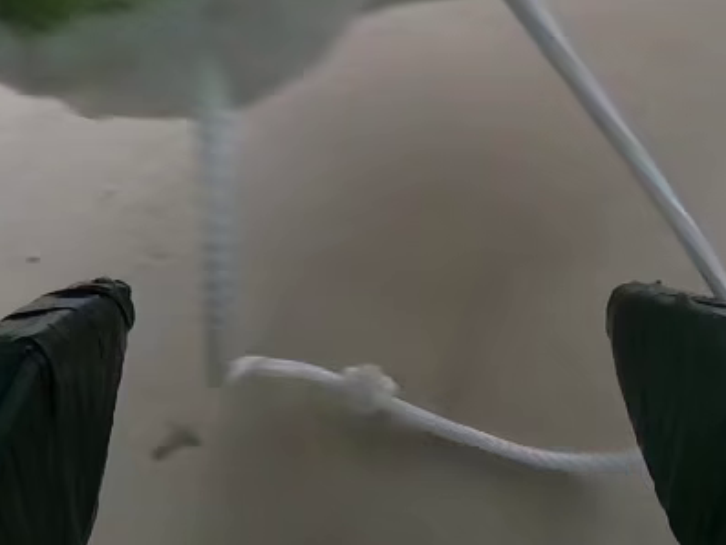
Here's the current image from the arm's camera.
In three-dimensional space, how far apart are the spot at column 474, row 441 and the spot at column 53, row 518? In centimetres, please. 7.2
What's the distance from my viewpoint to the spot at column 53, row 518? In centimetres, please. 6.9
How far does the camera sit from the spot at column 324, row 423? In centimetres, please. 12.6
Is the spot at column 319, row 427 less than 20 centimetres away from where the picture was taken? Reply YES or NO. YES
